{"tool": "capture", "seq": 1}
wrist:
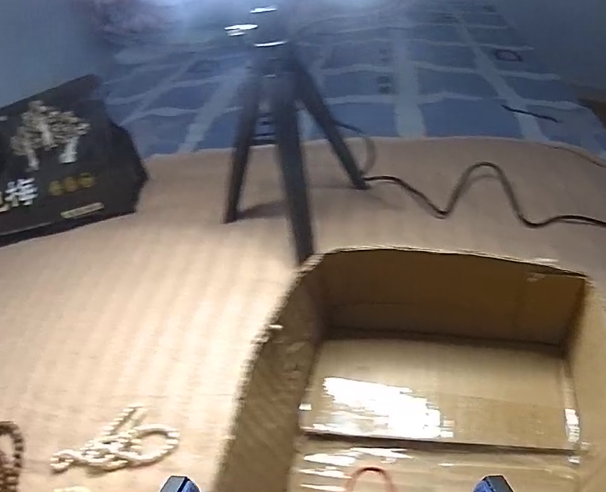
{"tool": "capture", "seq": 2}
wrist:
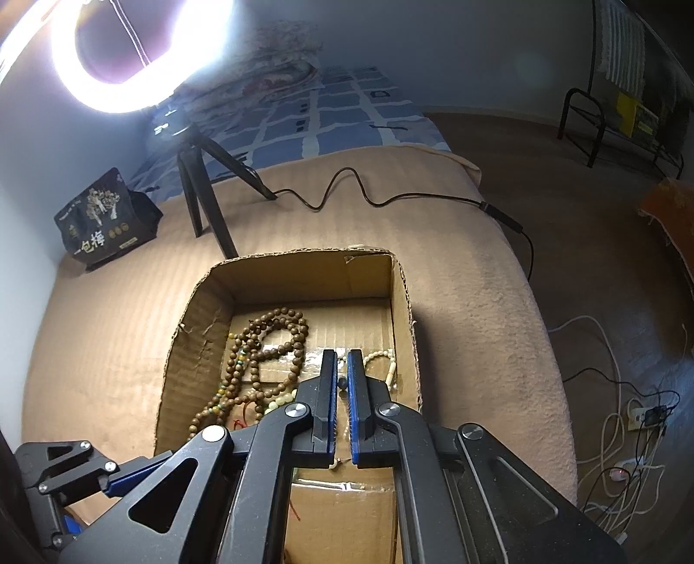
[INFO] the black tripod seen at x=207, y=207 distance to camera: 26.5cm.
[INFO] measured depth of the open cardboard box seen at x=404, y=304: 17.2cm.
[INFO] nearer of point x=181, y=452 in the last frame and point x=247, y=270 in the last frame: Point x=181, y=452 in the last frame.
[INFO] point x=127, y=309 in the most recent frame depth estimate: 30.2cm.
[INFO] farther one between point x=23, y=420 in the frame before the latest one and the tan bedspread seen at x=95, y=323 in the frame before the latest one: The tan bedspread seen at x=95, y=323 in the frame before the latest one.
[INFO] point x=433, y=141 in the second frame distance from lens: 42.6cm.
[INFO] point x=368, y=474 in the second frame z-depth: 16.0cm.
